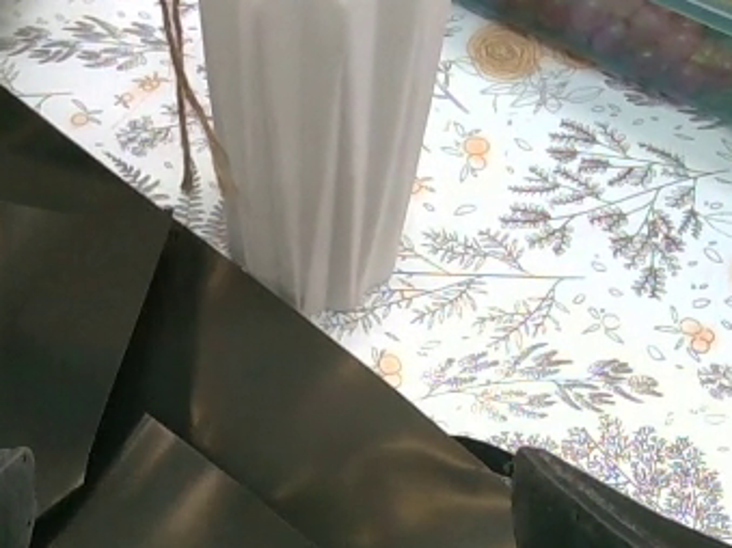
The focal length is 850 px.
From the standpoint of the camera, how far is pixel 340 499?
0.350 m

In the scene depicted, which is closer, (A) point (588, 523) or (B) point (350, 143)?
(A) point (588, 523)

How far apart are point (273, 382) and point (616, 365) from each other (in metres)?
0.157

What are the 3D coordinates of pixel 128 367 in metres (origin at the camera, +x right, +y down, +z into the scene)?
(-0.106, 0.042, 0.368)

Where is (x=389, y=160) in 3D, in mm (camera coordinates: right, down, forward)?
(8, -39, 308)

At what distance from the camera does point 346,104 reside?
0.267 meters

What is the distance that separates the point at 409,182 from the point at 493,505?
0.439ft

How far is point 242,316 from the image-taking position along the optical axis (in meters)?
0.380

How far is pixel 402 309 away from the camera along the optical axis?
15.90 inches

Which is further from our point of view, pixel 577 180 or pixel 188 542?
pixel 577 180

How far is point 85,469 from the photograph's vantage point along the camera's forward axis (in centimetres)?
33.7

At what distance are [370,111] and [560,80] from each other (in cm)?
22.8

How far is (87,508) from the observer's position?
332mm

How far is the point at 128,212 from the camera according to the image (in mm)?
406

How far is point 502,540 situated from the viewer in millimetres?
336

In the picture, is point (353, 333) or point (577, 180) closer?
point (353, 333)

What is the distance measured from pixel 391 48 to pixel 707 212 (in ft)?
0.809

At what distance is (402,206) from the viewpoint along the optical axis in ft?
1.153

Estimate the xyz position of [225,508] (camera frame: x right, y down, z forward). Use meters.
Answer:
(-0.059, 0.098, 0.345)

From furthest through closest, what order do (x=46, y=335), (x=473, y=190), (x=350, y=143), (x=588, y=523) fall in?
(x=473, y=190)
(x=46, y=335)
(x=350, y=143)
(x=588, y=523)

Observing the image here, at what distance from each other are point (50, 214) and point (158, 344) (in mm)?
86

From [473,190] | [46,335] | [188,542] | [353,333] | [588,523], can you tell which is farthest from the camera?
[473,190]

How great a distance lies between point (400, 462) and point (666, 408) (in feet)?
0.416
